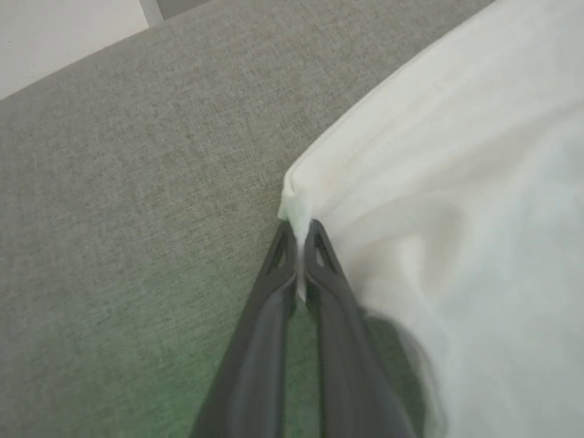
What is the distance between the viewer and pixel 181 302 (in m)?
0.09

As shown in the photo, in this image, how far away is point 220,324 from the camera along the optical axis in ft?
0.28

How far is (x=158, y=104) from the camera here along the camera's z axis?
98 mm

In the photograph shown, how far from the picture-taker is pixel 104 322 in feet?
0.28

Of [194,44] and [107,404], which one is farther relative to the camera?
[194,44]

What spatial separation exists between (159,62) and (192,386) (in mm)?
105

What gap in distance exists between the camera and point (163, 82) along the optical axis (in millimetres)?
100

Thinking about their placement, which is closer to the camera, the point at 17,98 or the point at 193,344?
the point at 193,344

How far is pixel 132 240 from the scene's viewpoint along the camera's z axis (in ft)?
0.29

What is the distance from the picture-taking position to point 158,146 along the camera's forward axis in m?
0.09

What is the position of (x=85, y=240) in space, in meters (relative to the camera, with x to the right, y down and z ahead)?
(-0.064, 0.007, 0.090)

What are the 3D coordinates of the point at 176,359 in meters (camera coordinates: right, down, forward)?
(-0.032, 0.039, 0.082)

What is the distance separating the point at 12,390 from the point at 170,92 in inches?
4.08

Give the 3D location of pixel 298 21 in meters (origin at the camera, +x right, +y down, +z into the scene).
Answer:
(0.002, -0.072, 0.105)

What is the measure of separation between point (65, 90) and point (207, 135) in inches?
2.31

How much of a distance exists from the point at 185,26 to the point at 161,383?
0.12 meters

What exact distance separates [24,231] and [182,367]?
0.07 m

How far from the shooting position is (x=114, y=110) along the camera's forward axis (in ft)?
0.32

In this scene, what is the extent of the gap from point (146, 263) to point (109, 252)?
0.01 m

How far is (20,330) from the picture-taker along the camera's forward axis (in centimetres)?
8.6
